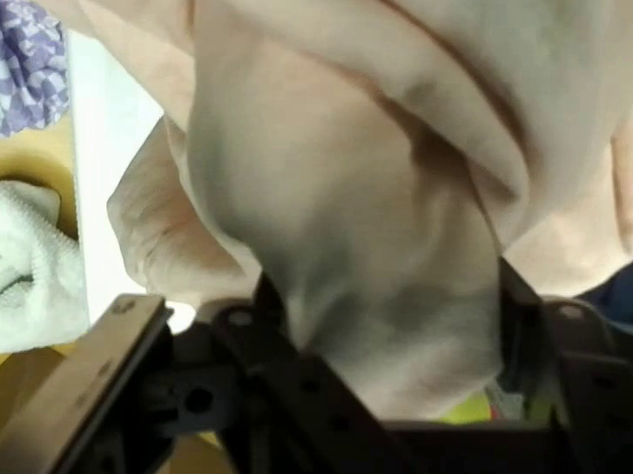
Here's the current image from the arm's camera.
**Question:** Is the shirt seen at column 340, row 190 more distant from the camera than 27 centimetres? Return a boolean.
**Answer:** false

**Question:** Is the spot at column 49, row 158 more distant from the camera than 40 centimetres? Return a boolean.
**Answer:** true

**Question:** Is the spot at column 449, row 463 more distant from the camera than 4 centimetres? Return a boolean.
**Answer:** true

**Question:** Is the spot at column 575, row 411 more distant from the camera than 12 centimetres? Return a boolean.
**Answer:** false

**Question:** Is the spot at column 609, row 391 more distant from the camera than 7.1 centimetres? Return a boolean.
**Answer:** true

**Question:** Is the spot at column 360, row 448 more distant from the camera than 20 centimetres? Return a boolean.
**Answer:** false

